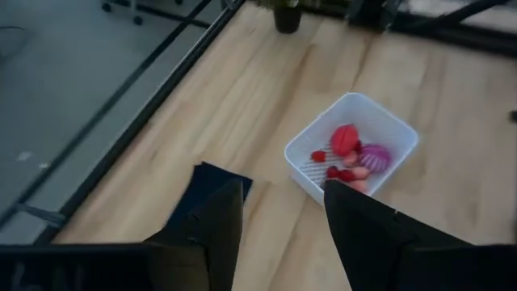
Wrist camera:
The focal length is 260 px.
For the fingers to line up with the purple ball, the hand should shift 19.7 centimeters right.
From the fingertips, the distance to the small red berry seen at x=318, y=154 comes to 42.2 centimeters.
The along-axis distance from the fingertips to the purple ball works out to 34.0 centimeters.
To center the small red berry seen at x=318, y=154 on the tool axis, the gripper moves 10.4 centimeters right and 13.5 centimeters down.
